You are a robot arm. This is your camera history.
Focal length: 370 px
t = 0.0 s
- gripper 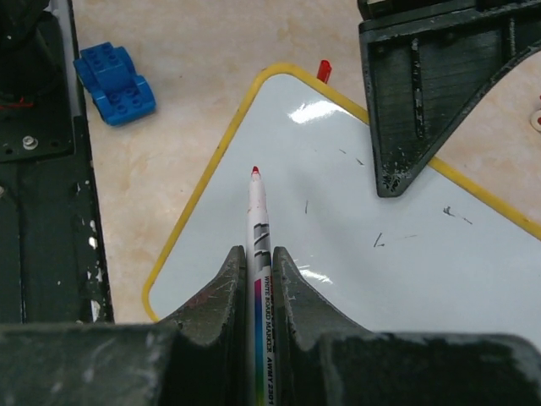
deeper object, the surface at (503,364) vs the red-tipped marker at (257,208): the red-tipped marker at (257,208)
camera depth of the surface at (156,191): 36.0 centimetres
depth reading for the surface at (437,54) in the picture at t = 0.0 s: 16.4 centimetres
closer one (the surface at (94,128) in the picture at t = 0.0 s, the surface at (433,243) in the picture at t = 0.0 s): the surface at (433,243) in the picture at t = 0.0 s
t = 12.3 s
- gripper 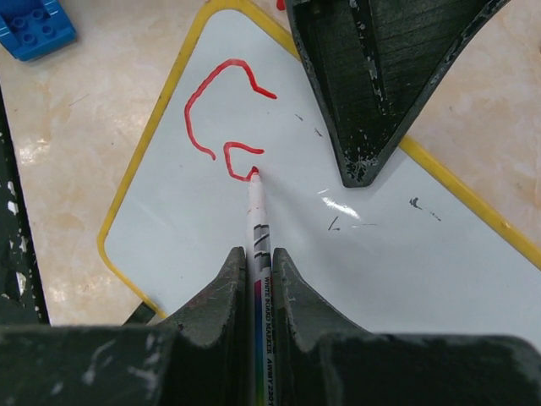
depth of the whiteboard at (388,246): 16.6 centimetres
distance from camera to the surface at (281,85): 16.7 centimetres
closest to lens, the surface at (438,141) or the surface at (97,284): the surface at (97,284)
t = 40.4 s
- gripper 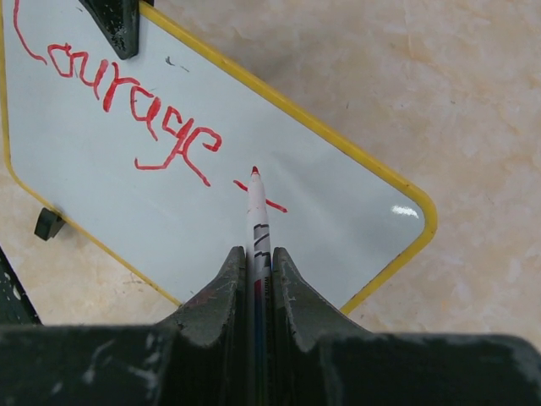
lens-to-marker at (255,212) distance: 15.6 centimetres
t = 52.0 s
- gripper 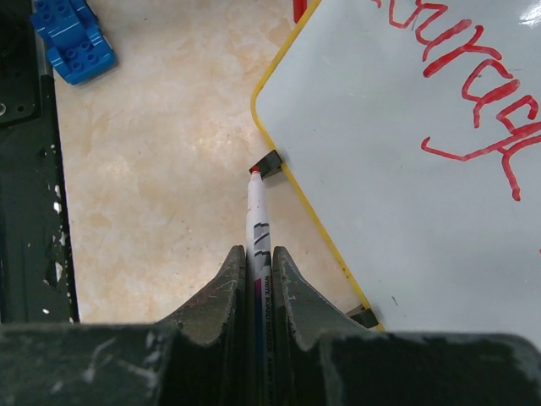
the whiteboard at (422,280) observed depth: 23.1 centimetres
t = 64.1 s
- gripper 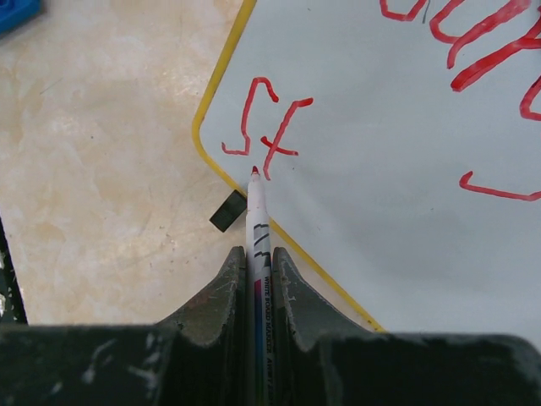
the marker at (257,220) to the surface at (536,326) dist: 14.2 centimetres
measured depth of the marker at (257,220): 15.5 centimetres
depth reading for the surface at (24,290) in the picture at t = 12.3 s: 28.6 centimetres
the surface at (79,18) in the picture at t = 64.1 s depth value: 27.3 centimetres
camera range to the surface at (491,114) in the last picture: 13.5 centimetres
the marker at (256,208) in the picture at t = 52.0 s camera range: 15.9 centimetres
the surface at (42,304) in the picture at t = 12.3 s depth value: 28.9 centimetres
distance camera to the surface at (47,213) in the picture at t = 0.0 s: 33.3 centimetres
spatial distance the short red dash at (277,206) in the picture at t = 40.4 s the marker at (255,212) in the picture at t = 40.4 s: 6.3 centimetres
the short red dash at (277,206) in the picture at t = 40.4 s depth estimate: 21.8 centimetres
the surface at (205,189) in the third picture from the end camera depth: 23.7 centimetres
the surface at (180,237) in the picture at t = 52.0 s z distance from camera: 33.2 centimetres
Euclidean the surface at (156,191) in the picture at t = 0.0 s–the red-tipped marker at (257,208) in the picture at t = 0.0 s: 22.6 centimetres
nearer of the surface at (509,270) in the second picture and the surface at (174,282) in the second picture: the surface at (509,270) in the second picture
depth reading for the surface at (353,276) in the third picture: 22.0 centimetres
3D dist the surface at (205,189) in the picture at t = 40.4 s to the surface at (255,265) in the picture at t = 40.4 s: 12.6 centimetres
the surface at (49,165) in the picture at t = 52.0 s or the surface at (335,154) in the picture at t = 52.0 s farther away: the surface at (49,165) in the picture at t = 52.0 s
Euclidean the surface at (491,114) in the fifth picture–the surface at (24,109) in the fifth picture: 29.6 centimetres
